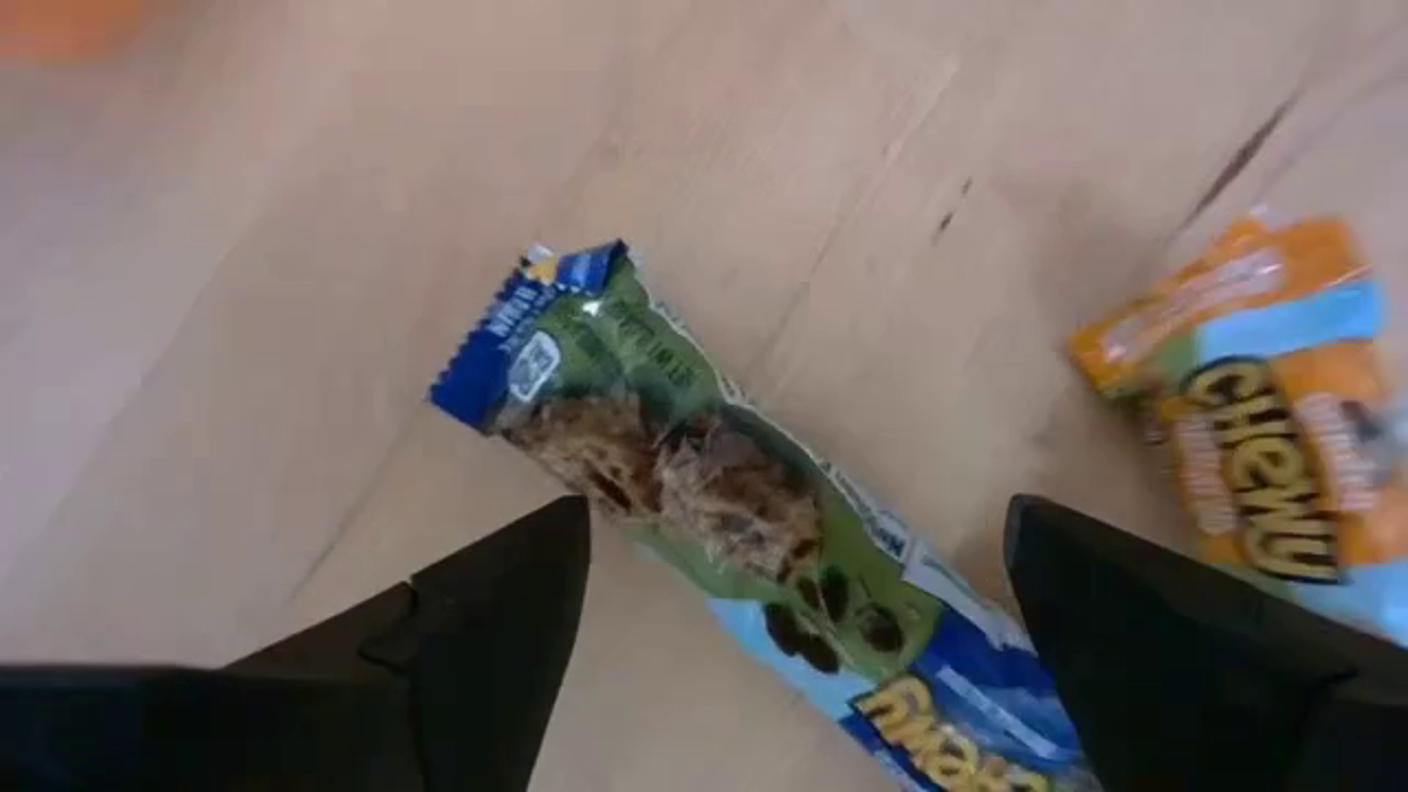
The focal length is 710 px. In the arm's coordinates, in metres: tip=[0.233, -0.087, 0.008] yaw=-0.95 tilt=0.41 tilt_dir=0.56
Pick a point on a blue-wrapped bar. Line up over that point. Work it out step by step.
Blue-wrapped bar: at (727, 496)
Spot straight below the gripper: (775, 527)
Error right in the picture ≈ -0.007 m
Error up in the picture ≈ 0.005 m
Picture right, in the arm's axes = (cos(yaw), sin(yaw)) = (cos(-0.95), sin(-0.95)) = (0.582, -0.813)
Picture up, in the arm's axes = (-sin(yaw), cos(yaw)) = (0.813, 0.582)
Move = error right × picture right + error up × picture up = -0.007 × (0.582, -0.813) + 0.005 × (0.813, 0.582) = (0.000, 0.009) m
Target = tip + move = (0.233, -0.087) + (0.000, 0.009) = (0.233, -0.078) m
Distance to move = √(0.000² + 0.009²) = 0.009 m
Already lined up (within 0.02 m)? 0.009 < 0.02, so yes
